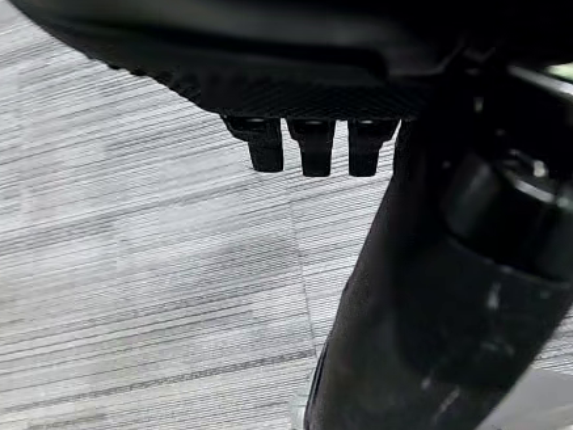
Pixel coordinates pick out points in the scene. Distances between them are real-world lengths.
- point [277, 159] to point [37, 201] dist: 30.6 in
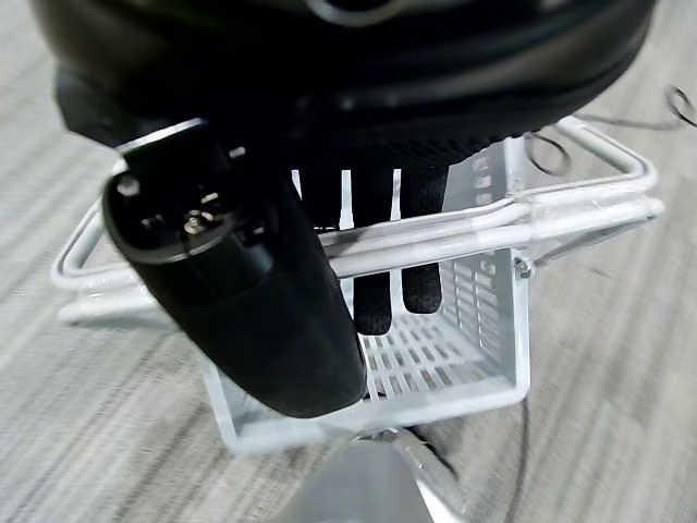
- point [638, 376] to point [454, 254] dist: 32.0 in
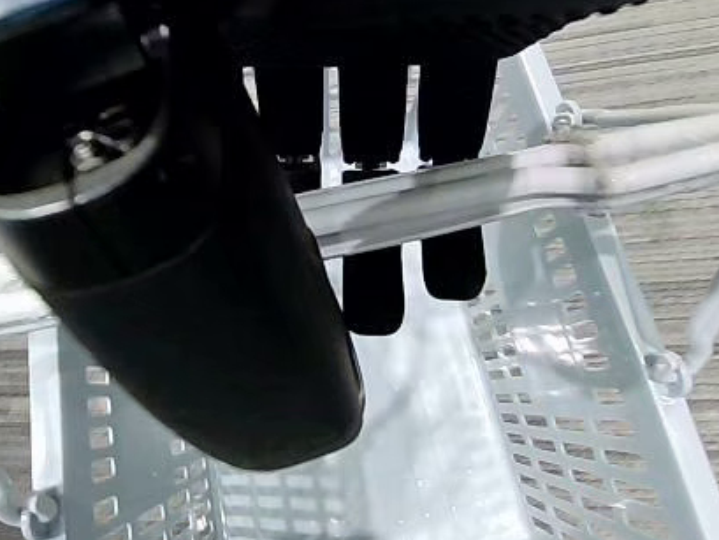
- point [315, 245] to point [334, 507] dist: 12.9 in
